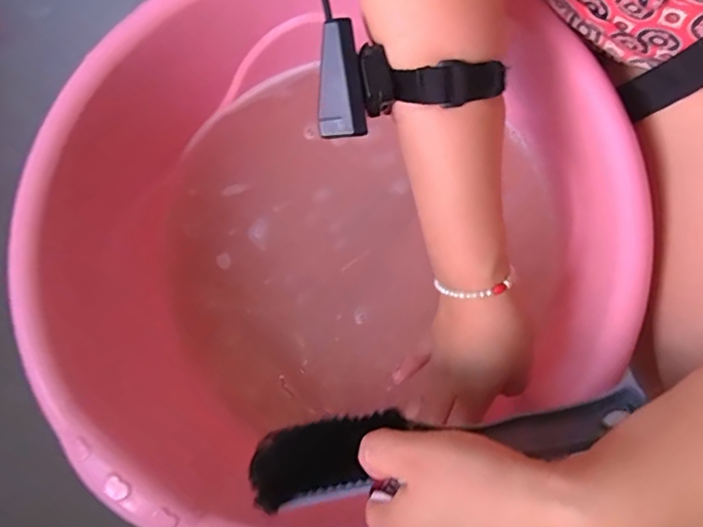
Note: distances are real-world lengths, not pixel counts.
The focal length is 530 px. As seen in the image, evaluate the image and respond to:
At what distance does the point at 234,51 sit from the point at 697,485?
0.47 m

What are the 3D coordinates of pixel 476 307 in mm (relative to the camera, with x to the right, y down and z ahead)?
(88, 30, 367)

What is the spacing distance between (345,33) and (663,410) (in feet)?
0.87

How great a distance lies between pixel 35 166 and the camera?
435mm

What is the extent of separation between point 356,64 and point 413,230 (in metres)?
0.21

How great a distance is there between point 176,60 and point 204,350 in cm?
25.2

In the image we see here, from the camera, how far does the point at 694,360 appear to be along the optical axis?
12.69 inches

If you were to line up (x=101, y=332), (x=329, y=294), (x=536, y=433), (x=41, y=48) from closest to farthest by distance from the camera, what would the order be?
(x=536, y=433)
(x=101, y=332)
(x=329, y=294)
(x=41, y=48)

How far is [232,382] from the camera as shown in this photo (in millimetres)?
494

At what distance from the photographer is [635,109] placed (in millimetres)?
383

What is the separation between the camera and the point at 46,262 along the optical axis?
0.44m

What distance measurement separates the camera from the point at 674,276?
13.67 inches

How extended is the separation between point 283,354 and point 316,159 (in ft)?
0.61

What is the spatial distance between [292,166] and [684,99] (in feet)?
1.14

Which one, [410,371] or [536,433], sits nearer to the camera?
[536,433]

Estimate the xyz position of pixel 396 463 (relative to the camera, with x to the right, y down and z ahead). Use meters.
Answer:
(0.025, 0.101, 0.282)

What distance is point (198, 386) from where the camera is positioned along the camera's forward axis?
48.5 centimetres

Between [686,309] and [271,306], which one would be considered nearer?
[686,309]

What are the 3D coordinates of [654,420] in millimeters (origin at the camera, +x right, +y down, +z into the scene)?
(143, 74, 241)

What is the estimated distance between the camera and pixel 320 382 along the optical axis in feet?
1.60

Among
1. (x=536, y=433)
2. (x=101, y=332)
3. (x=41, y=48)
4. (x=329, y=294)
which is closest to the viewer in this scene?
(x=536, y=433)

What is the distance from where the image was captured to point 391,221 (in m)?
0.50

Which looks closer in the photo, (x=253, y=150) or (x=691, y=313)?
(x=691, y=313)
